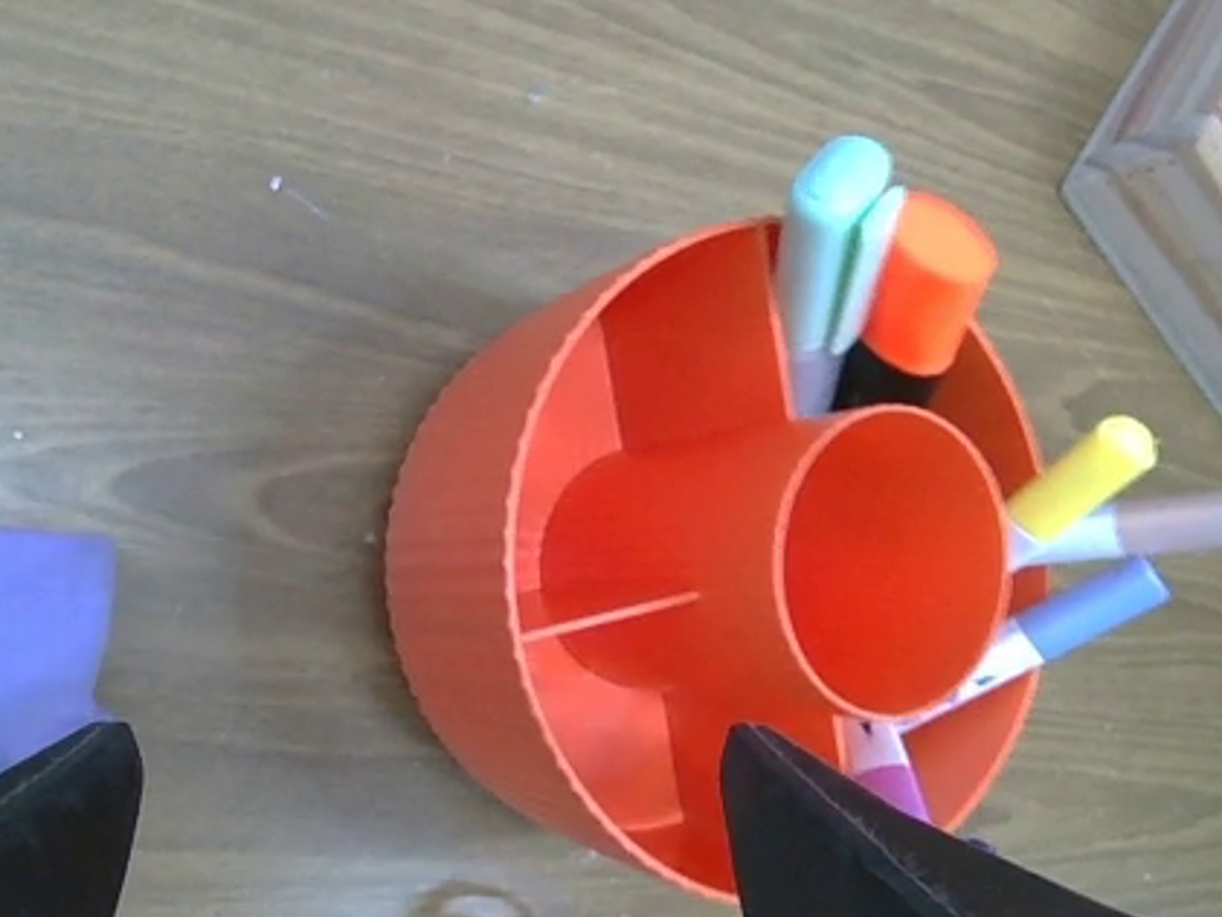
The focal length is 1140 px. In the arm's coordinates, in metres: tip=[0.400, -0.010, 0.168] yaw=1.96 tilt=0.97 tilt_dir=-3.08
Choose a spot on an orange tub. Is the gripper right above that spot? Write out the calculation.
Orange tub: at (637, 558)
Going straight down, the gripper lands at: (195, 697)
Offset right in the picture ≈ 0.082 m
Offset up in the picture ≈ 0.032 m
Picture right, in the arm's axes = (cos(yaw), sin(yaw)) = (cos(1.96), sin(1.96)) = (-0.379, 0.925)
Picture up, in the arm's axes = (-sin(yaw), cos(yaw)) = (-0.925, -0.379)
Move = offset right × picture right + offset up × picture up = 0.082 × (-0.379, 0.925) + 0.032 × (-0.925, -0.379) = (-0.061, 0.064) m
New position = tip + move = (0.400, -0.010) + (-0.061, 0.064) = (0.339, 0.054) m
Distance to move = √((-0.061)² + 0.064²) = 0.088 m
Lined up (within 0.02 m)? 0.088 ≥ 0.02, so no
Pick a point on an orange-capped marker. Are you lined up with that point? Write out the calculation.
Orange-capped marker: at (941, 262)
Going straight down, the gripper lands at: (195, 697)
Offset right in the picture ≈ 0.123 m
Offset up in the picture ≈ 0.090 m
Picture right, in the arm's axes = (cos(yaw), sin(yaw)) = (cos(1.96), sin(1.96)) = (-0.379, 0.925)
Picture up, in the arm's axes = (-sin(yaw), cos(yaw)) = (-0.925, -0.379)
Move = offset right × picture right + offset up × picture up = 0.123 × (-0.379, 0.925) + 0.090 × (-0.925, -0.379) = (-0.130, 0.080) m
New position = tip + move = (0.400, -0.010) + (-0.130, 0.080) = (0.270, 0.070) m
Distance to move = √((-0.130)² + 0.080²) = 0.153 m
Lined up (within 0.02 m)? 0.153 ≥ 0.02, so no
